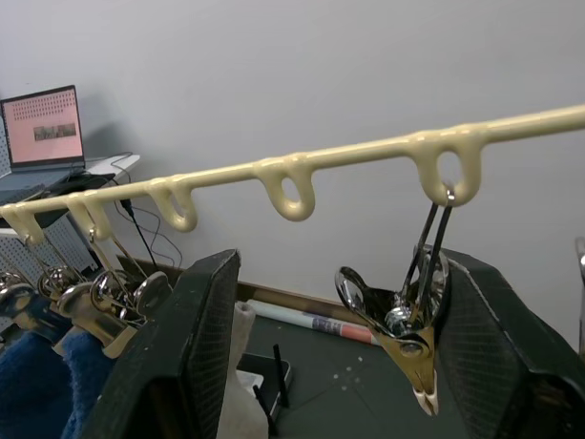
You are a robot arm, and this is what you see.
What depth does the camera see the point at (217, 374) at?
3.1 inches
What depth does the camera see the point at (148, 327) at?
2.8 inches
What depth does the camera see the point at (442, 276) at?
3.5 inches
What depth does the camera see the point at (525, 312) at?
2.7 inches
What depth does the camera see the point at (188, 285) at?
3.1 inches
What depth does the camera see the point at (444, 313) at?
3.5 inches
